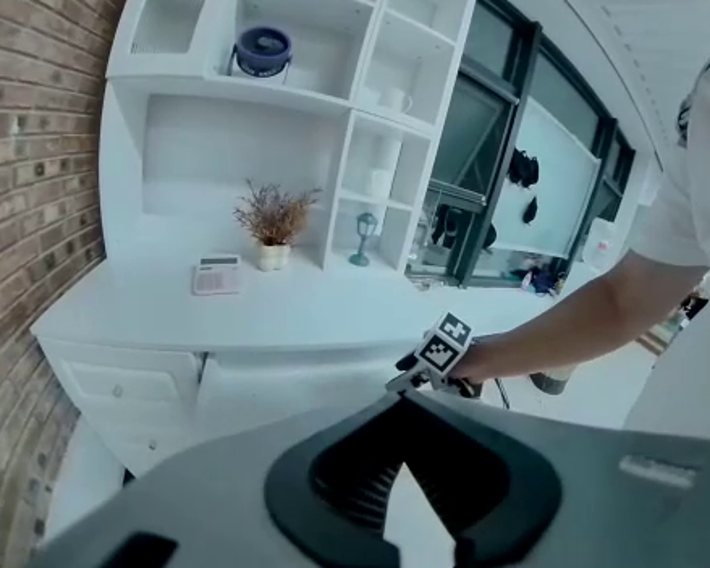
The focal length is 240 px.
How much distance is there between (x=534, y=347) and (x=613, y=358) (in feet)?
9.97

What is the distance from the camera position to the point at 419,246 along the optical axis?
5.794 feet

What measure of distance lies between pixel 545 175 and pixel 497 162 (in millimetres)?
767

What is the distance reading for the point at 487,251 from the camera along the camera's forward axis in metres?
1.95

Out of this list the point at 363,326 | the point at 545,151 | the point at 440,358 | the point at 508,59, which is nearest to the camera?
the point at 440,358

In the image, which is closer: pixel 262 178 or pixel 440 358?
pixel 440 358

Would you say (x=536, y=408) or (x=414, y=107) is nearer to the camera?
(x=414, y=107)

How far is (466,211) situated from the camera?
1681mm

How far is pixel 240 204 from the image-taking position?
88.7cm

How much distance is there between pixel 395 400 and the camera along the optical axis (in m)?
0.10

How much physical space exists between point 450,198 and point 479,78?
82.5cm

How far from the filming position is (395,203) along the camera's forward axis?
30.68 inches

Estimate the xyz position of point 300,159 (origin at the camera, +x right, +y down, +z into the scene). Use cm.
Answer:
(-21.9, -47.1, 86.7)

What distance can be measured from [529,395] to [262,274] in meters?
1.79

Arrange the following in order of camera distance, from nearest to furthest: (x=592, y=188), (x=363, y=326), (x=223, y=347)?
(x=223, y=347)
(x=363, y=326)
(x=592, y=188)

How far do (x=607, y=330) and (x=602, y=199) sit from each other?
11.695ft

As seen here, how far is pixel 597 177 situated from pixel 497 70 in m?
1.95

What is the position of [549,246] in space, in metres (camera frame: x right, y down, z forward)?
(2.104, -0.401, 2.138)

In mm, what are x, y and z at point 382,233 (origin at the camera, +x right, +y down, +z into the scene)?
(116, -217, 1029)

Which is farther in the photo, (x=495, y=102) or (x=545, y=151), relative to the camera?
(x=545, y=151)

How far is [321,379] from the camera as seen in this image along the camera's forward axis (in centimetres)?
56.2

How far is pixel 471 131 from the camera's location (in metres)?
1.39

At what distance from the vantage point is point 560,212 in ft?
6.45
